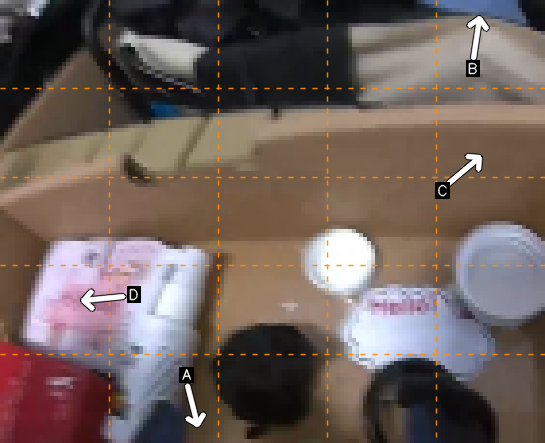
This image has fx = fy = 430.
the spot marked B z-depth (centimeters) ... 22.5
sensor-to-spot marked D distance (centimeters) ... 21.5
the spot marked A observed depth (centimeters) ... 16.9
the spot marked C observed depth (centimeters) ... 12.9
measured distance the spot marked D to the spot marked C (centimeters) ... 20.3
